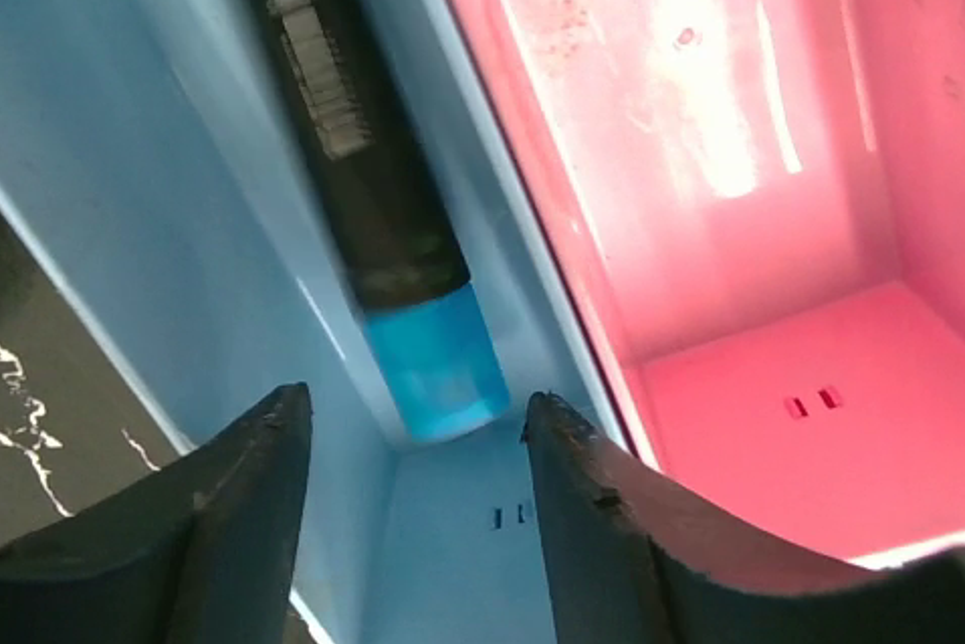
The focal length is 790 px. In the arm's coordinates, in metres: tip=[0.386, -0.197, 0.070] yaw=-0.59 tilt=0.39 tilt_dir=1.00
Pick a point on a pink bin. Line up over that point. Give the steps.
Pink bin: pixel (766, 27)
Going straight down, the gripper lands at: (423, 330)
Error right in the image ~ 0.071 m
Error up in the image ~ 0.061 m
Image right, in the arm's axes = (cos(yaw), sin(yaw)) = (cos(-0.59), sin(-0.59)) = (0.831, -0.556)
Image up, in the arm's axes = (-sin(yaw), cos(yaw)) = (0.556, 0.831)
Move = error right * image right + error up * image up = 0.071 * (0.831, -0.556) + 0.061 * (0.556, 0.831) = (0.093, 0.011) m
Goal = tip + move = (0.386, -0.197) + (0.093, 0.011) = (0.479, -0.186) m
Distance to move = sqrt(0.093**2 + 0.011**2) = 0.094 m
Lined up already (within 0.02 m)? 0.094 >= 0.02, so no
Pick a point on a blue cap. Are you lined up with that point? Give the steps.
Blue cap: pixel (435, 350)
Going straight down, the gripper lands at: (423, 330)
Error right in the image ~ 0.003 m
Error up in the image ~ -0.006 m
Image right, in the arm's axes = (cos(yaw), sin(yaw)) = (cos(-0.59), sin(-0.59)) = (0.831, -0.556)
Image up, in the arm's axes = (-sin(yaw), cos(yaw)) = (0.556, 0.831)
Move = error right * image right + error up * image up = 0.003 * (0.831, -0.556) + (-0.006) * (0.556, 0.831) = (-0.001, -0.007) m
Goal = tip + move = (0.386, -0.197) + (-0.001, -0.007) = (0.385, -0.204) m
Distance to move = sqrt((-0.001)**2 + (-0.007)**2) = 0.007 m
Lined up (within 0.02 m)? 0.007 < 0.02, so yes
